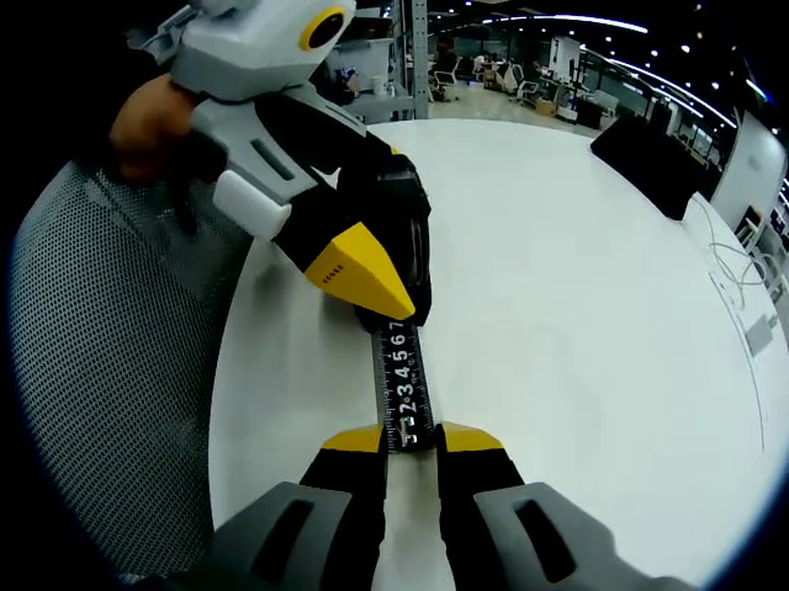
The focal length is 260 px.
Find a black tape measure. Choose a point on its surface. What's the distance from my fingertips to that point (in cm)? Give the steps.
Where the fingertips would meet: pixel (411, 422), depth: about 12.5 cm
Black tape measure: pixel (401, 384), depth: about 12.4 cm
Ahead = object depth - fingertip depth = 12.4 - 12.5 = -0.1 cm
Right of the fingertips: about -0.5 cm
Down from the fingertips: about -2.2 cm
Straight-line distance = sqrt(ahead^2 + right^2 + down^2) = sqrt((-0.1)^2 + (-0.5)^2 + (-2.2)^2) = 2.3 cm
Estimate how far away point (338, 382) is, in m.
0.141
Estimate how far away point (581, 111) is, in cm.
283.2
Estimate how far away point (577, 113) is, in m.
2.872
